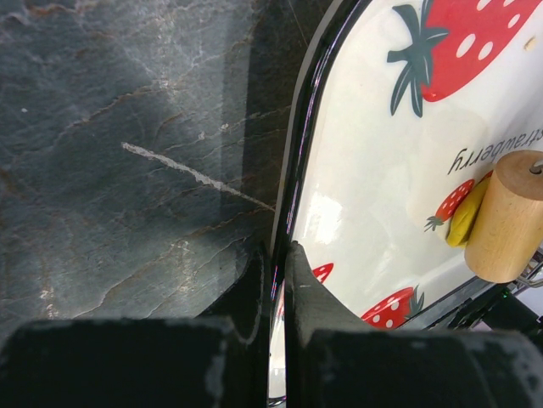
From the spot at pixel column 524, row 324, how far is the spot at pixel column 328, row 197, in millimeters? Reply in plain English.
Estimated: 528 millimeters.
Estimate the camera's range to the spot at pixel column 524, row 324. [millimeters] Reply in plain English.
About 514 millimeters.
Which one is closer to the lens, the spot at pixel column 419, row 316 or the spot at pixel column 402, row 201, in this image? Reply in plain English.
It's the spot at pixel column 402, row 201.
